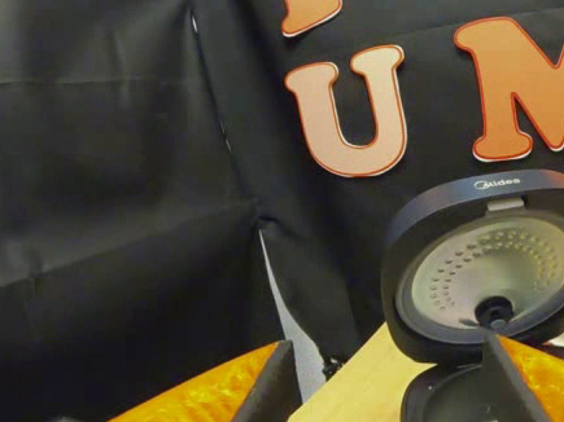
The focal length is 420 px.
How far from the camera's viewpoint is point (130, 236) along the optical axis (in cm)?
81.2

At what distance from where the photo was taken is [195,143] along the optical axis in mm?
1008

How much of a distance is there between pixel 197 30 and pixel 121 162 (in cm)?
51.7

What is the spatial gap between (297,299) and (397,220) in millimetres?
883

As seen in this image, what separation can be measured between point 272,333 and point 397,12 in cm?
100.2

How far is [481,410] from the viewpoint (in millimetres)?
389

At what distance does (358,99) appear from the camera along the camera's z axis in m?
0.83

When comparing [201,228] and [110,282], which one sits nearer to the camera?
[110,282]

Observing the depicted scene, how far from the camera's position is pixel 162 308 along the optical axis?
2.806 feet

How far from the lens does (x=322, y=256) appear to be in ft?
3.73

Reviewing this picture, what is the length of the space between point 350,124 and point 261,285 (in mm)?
563

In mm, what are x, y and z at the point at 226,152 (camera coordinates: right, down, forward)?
(-152, -174, 1091)

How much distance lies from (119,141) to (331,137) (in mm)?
467

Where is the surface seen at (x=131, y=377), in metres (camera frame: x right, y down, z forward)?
(-0.328, 0.391, 0.763)

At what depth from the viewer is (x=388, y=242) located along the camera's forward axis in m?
0.35

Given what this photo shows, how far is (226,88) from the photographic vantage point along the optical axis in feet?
3.46

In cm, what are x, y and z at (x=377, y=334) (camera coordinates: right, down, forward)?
(19.3, 30.5, 83.7)

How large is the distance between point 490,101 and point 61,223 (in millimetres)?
822

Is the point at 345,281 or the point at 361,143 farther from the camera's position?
the point at 345,281

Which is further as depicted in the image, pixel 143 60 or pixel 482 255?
pixel 143 60

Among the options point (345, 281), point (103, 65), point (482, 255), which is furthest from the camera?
point (345, 281)

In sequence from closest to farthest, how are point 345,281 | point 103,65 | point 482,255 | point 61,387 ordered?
point 482,255, point 61,387, point 103,65, point 345,281

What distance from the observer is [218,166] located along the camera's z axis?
1063mm
